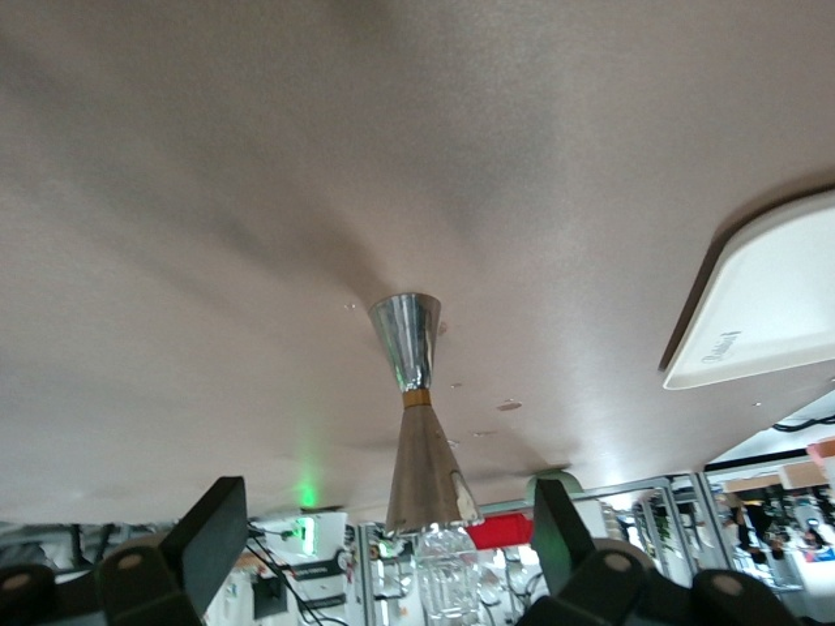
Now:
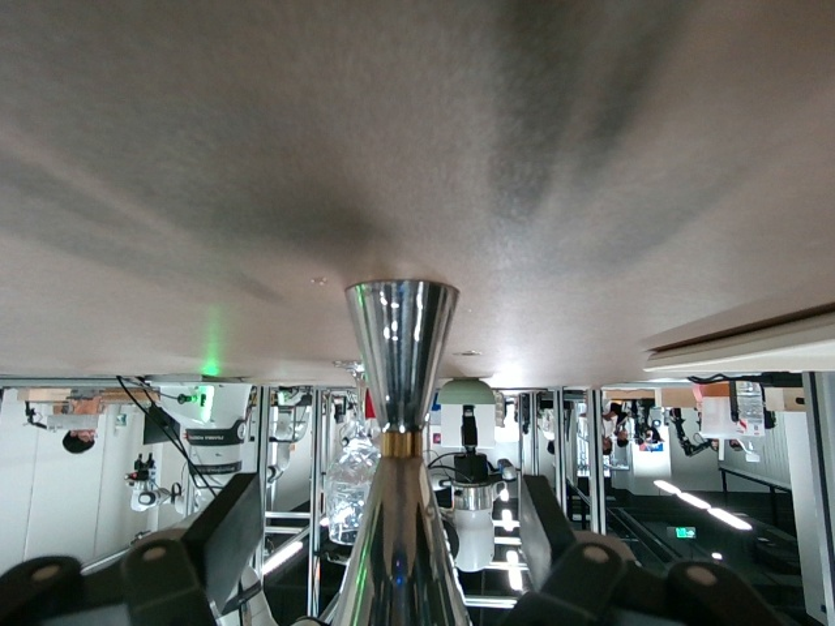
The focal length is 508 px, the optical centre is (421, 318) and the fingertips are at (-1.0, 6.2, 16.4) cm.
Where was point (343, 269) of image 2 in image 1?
[360, 291]
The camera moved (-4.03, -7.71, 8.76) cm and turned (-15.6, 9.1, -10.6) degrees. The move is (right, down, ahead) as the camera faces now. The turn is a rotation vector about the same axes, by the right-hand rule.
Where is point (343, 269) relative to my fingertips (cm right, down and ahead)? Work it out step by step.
Match in image 1: (360, 291)
Lens distortion: small
Without the rotation = (360, 291) rotated by (15.6, -9.1, 10.6) degrees = (290, 124)
Disparity in y = 124 - 269 = -145 px
Pixels from centre = 124 - 318 = -194 px
Depth = (focal length · move down - pixels from centre · move ahead) / disparity = (508 · (-7.71) - (-194) · 8.76) / (-145) = (-3916.68 - (-1699.44)) / (-145) = -2217.24 / (-145) = 15.3 cm
Right of the camera = (x - centre x) · depth / focal length = (343 - 421) · 15.3 / 508 = -2.3 cm
Down from the camera = (y - centre y) · depth / focal length = (269 - 318) · 15.3 / 508 = -1.5 cm
From the fingertips = (right, down, depth) - fingertips = (-2.3, -1.5, 15.3) - (-1.0, 6.2, 16.4) = (-1.3, -7.7, -1.1) cm
Between the fingers? no
